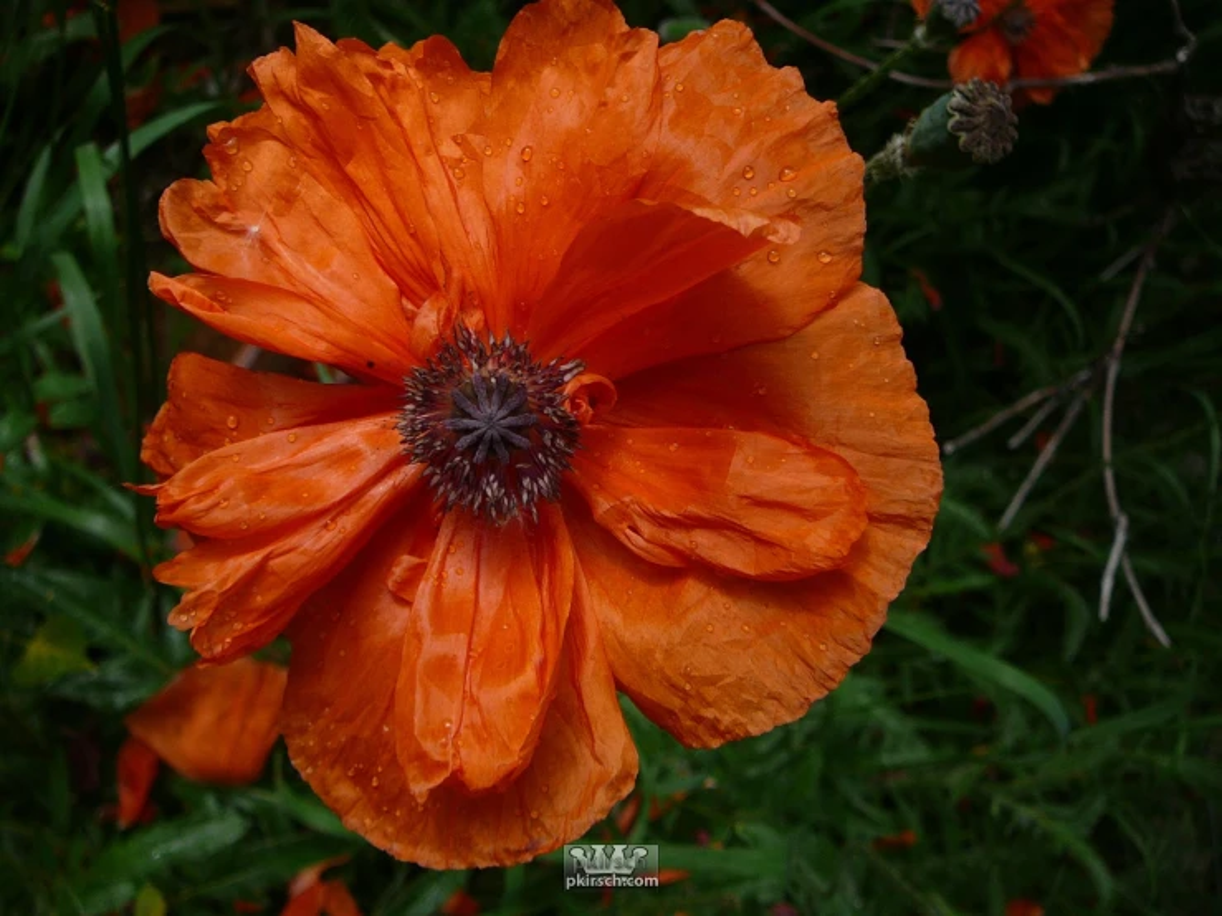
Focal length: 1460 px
Q: Planning a pinch grasp on the black stamen cluster: how wide is it?
(a) 2.9 centimeters (b) 6.0 centimeters (c) 4.2 centimeters
A: a
Q: What distance separates the black stamen cluster from the camera?
(a) 6.5 centimeters (b) 3.6 centimeters (c) 11.8 centimeters (d) 21.5 centimeters
A: d
Q: Along its longest axis, how long is the large orange petal at (x=781, y=624)?
(a) 13.7 centimeters (b) 7.2 centimeters (c) 1.9 centimeters (d) 3.7 centimeters
A: b
Q: What distance separates the leaf at (x=979, y=663) from the camera?
(a) 49.8 centimeters (b) 164.8 centimeters (c) 27.3 centimeters (d) 90.5 centimeters
A: c
